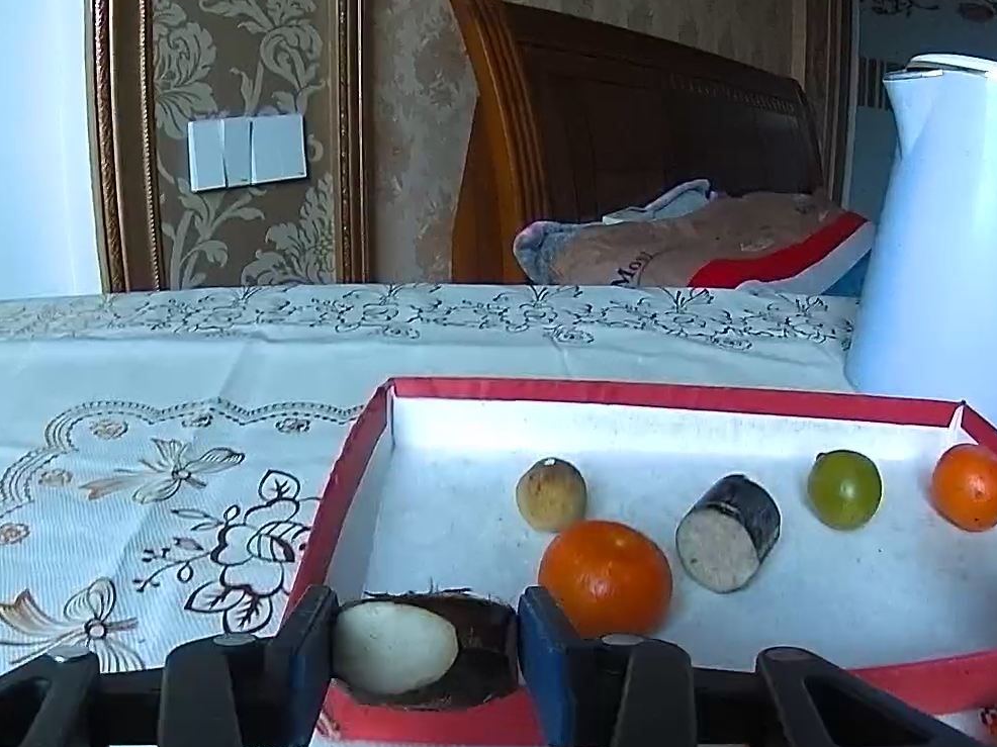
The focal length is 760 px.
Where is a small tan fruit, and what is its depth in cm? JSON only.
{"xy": [549, 493], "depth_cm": 28.9}
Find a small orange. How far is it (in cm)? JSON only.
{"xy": [972, 485], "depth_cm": 27.6}
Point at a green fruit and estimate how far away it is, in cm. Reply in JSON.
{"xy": [845, 490], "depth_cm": 28.1}
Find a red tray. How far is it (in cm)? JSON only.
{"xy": [678, 397], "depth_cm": 35.1}
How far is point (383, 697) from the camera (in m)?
0.135
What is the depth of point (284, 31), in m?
0.905
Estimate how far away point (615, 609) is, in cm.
22.4
